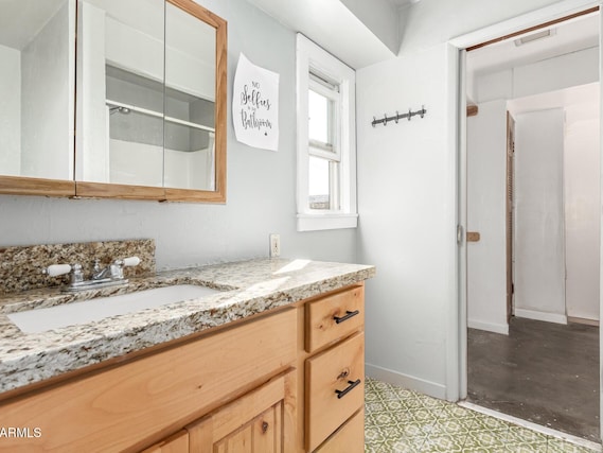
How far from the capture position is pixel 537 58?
3075mm

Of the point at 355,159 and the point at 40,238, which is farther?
the point at 355,159

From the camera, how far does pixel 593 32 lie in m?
2.63

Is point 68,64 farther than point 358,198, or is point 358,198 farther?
point 358,198

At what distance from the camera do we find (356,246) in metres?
2.46

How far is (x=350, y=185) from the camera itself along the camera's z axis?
240 cm

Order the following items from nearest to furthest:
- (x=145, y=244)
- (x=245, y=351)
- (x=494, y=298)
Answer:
1. (x=245, y=351)
2. (x=145, y=244)
3. (x=494, y=298)

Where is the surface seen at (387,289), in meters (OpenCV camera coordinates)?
(0.57, 0.41, 2.30)

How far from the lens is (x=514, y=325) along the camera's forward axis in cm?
344

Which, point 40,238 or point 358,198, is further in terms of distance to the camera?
point 358,198

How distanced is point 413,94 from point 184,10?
1408 millimetres

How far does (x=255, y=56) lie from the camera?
1717mm

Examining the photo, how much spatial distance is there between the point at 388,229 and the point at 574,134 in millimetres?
2701

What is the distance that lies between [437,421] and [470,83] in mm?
2950

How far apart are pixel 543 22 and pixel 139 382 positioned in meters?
2.33

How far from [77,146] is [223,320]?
70cm

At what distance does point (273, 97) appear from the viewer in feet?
5.88

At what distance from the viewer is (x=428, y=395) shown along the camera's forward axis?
2107 mm

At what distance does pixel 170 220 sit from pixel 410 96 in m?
1.64

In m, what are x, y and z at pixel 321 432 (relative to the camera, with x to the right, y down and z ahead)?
(0.07, 0.67, 1.15)

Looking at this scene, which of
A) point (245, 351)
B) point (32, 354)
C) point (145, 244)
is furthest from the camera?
point (145, 244)

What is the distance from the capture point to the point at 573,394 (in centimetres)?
210

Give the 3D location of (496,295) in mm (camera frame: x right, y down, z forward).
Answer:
(1803, 637, 3220)
